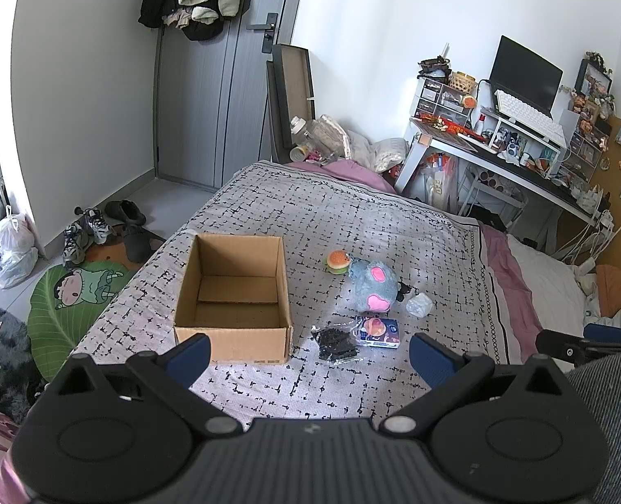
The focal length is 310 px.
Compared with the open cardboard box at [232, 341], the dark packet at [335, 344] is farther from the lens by 7.7 cm.
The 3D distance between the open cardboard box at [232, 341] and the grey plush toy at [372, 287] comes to 24.8 cm.
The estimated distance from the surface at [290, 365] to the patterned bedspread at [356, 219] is 47.6 cm.
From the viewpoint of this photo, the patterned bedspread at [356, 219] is 81.4 cm away.
